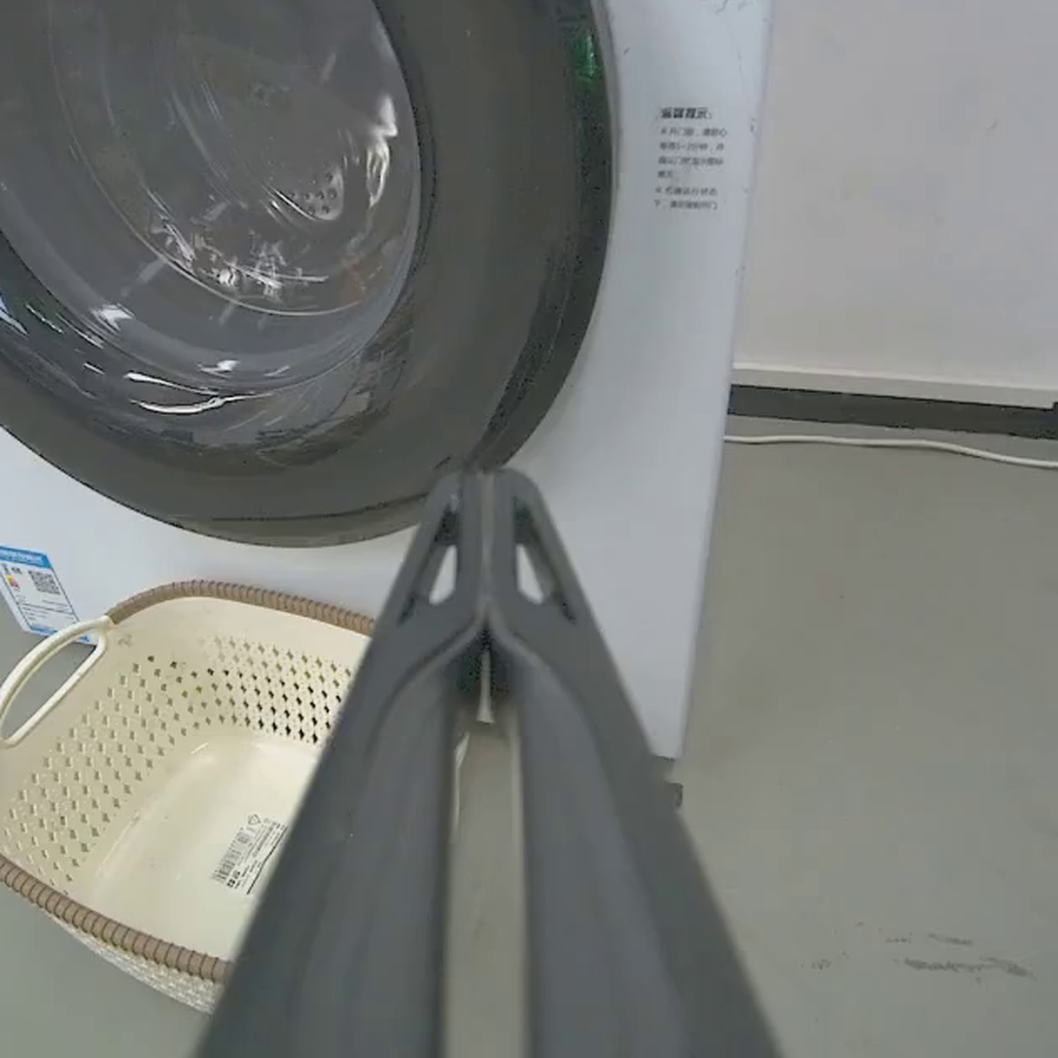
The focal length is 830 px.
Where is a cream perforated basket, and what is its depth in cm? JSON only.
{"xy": [123, 809], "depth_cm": 62.9}
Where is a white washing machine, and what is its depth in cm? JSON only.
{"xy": [264, 124], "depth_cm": 46.4}
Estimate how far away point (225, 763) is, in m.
0.677
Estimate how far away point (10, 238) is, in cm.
52.5
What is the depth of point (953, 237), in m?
0.864
